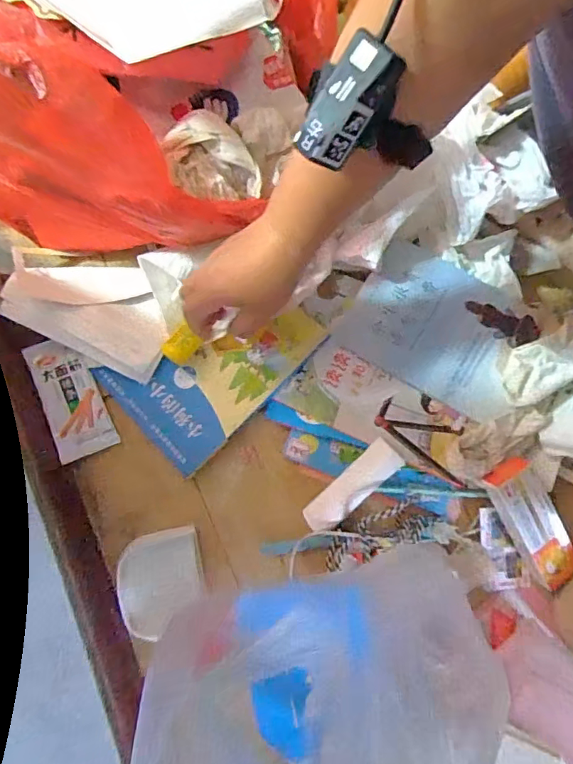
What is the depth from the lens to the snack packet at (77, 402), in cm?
55.5
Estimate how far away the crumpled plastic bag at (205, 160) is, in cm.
46.1
